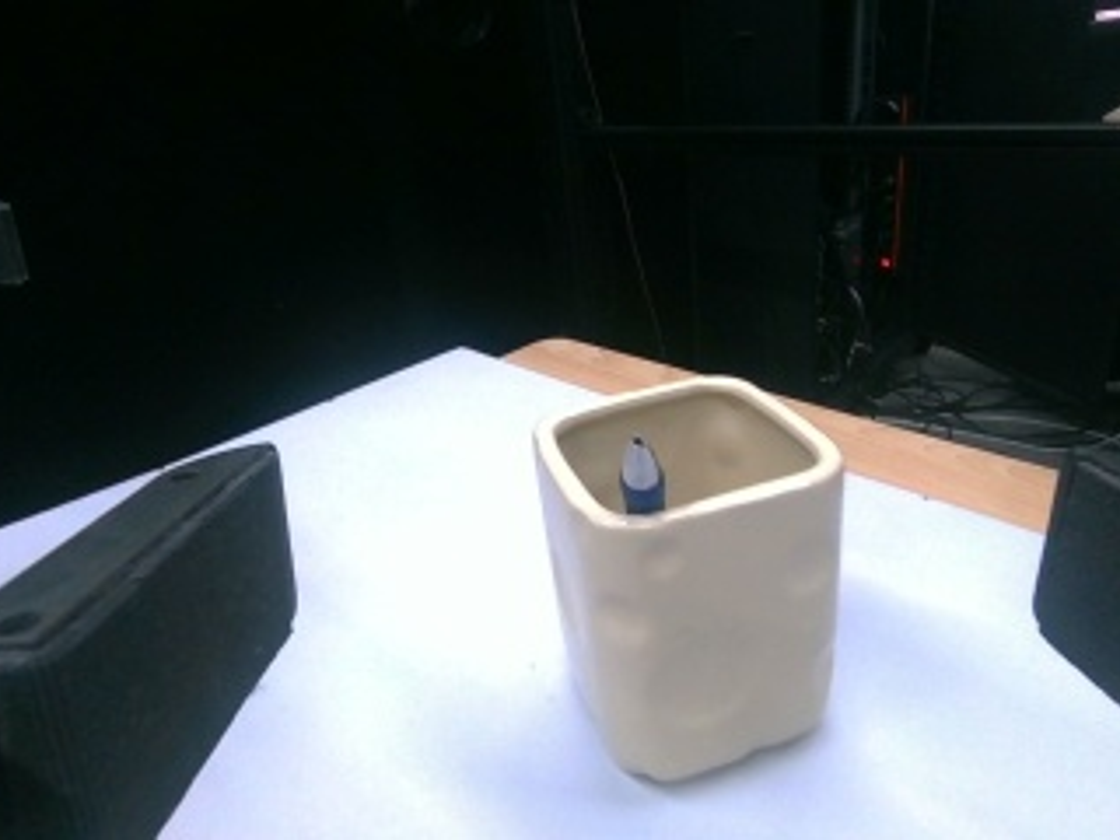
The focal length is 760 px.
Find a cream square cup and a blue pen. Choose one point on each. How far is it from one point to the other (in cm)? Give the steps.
Cream square cup: at (698, 586), depth: about 21.2 cm
Blue pen: at (642, 477), depth: about 19.2 cm
Offset in the image plane: about 3.6 cm
Depth offset = 21.2 - 19.2 = 2.0 cm
Total distance = sqrt(offset in the image plane^2 + depth offset^2) = sqrt(3.6^2 + 2.0^2) = 4.1 cm
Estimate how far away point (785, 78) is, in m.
1.366
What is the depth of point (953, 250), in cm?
181.1
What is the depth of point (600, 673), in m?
0.236
